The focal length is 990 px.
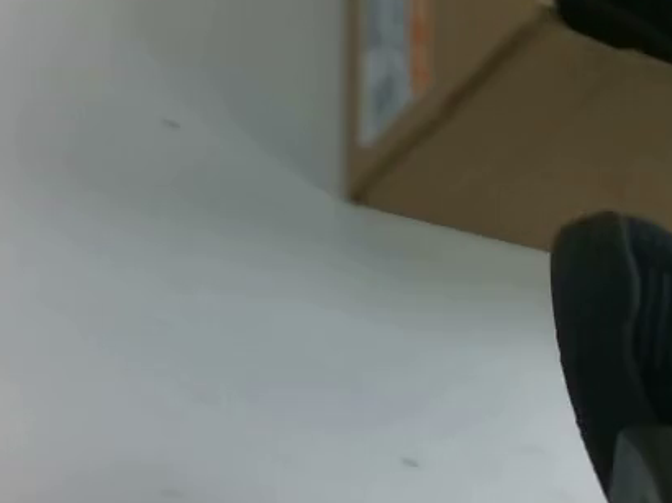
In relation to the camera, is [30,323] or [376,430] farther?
[376,430]

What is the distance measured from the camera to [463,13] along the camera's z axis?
0.349 meters

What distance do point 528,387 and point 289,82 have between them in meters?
0.161

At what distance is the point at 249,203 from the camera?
383 millimetres

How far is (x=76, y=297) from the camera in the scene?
0.333 meters

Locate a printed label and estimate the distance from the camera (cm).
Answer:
[390,7], 40.2 cm

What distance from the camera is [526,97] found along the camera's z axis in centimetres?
33.6

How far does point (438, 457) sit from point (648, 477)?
279 millimetres

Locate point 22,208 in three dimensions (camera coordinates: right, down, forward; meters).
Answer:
(-0.107, -0.014, 0.339)

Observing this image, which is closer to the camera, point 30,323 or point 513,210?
point 30,323

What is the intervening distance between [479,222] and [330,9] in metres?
0.119

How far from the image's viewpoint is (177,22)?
406mm

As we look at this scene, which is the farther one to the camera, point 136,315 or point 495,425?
point 495,425

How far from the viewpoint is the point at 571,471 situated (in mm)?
398

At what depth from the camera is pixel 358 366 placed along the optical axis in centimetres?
37.3

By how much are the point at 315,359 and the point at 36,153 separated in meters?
0.124

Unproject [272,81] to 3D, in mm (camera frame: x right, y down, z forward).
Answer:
(-26, -71, 415)

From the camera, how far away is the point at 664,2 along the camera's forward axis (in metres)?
0.479
